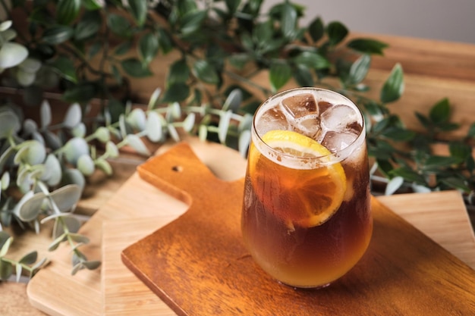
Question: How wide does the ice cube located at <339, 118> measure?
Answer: Around 1.0 inches across.

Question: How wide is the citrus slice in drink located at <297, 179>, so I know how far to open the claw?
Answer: Best guess: 2.6 inches.

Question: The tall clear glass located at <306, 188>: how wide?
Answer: It's about 3.2 inches across.

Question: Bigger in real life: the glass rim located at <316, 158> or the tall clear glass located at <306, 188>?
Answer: Going with the tall clear glass.

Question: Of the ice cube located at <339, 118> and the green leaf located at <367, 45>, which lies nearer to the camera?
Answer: The ice cube, by the look of it.

